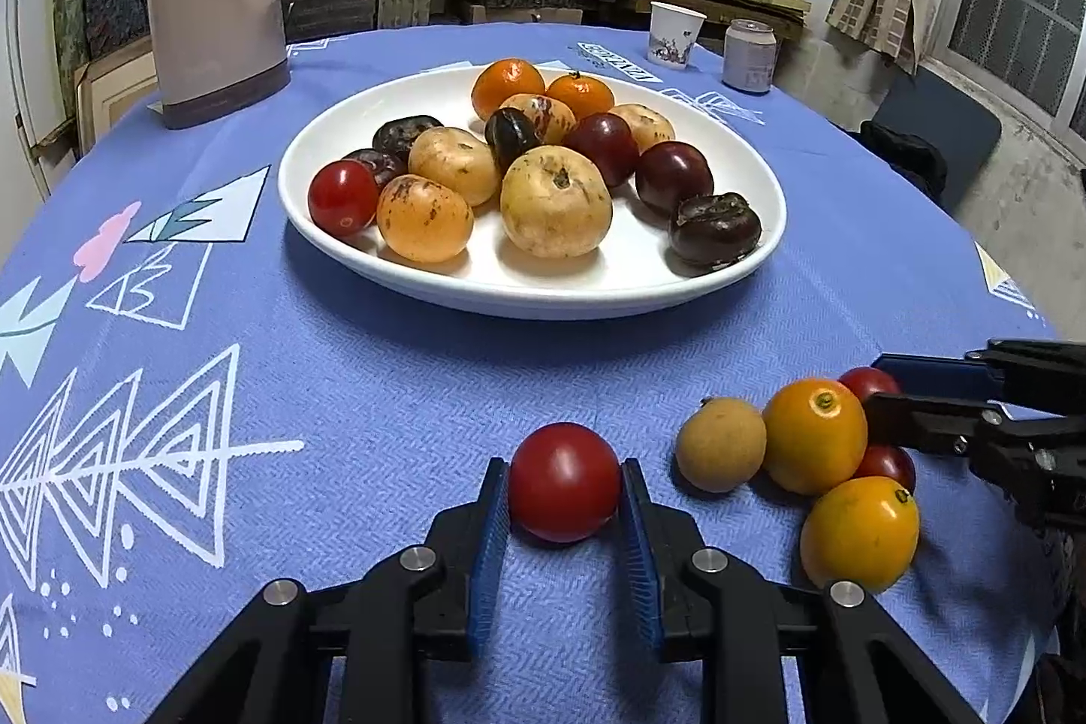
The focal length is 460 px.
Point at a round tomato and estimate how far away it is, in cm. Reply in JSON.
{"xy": [564, 482], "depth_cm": 10.7}
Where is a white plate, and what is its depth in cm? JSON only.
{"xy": [383, 104], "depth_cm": 24.8}
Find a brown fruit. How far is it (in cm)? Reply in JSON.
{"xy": [719, 443], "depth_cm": 12.5}
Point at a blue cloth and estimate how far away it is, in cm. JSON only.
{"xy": [383, 386], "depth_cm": 14.9}
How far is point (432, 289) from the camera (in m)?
0.133
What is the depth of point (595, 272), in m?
0.190
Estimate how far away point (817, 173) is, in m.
0.332
